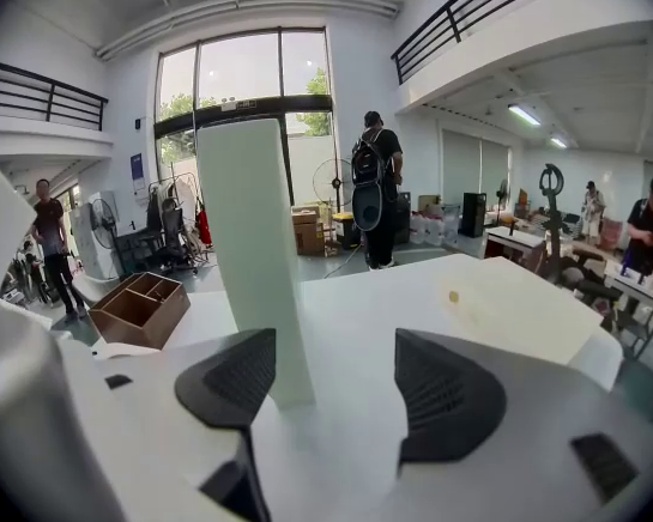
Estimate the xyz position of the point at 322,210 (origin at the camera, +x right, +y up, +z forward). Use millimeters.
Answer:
(-64, 866, 2978)

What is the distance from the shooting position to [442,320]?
0.33 metres

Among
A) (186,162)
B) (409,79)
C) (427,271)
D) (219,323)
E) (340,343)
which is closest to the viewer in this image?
(340,343)

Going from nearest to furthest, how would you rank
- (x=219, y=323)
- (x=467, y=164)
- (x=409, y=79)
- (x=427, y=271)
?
(x=219, y=323) → (x=427, y=271) → (x=409, y=79) → (x=467, y=164)

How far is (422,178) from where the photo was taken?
3.16m

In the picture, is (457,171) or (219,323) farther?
(457,171)

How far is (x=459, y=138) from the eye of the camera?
9.611 ft

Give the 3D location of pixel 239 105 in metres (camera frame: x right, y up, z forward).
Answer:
(-1.579, 2.673, 2.299)

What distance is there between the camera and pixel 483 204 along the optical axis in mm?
3099

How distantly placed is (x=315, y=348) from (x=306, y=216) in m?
2.45

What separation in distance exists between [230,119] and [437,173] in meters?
4.23

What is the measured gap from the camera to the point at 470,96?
5.851 feet

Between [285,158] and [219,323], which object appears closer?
[219,323]

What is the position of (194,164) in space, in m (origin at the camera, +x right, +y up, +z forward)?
(-2.459, 1.704, 2.601)

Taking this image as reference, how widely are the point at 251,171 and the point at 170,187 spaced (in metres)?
3.42

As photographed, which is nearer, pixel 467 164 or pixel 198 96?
pixel 198 96

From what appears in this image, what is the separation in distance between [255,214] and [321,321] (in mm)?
309

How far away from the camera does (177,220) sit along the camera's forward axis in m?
2.05

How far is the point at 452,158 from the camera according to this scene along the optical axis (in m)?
3.09

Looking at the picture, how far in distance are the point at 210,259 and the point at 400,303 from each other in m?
3.26

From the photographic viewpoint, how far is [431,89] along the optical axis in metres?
1.62

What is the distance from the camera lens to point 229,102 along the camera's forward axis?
223.2 centimetres

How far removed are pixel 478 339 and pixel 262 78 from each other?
4.19 m
